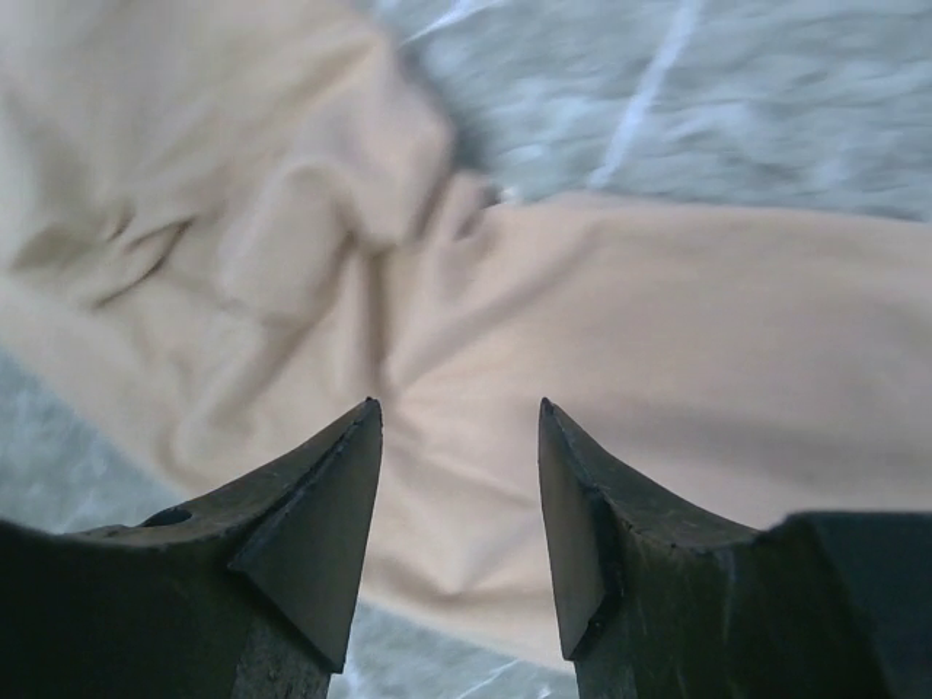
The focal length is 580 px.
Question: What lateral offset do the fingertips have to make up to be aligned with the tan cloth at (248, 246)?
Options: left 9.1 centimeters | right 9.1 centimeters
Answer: left 9.1 centimeters

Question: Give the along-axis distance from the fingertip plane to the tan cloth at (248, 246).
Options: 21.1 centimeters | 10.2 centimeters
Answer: 10.2 centimeters

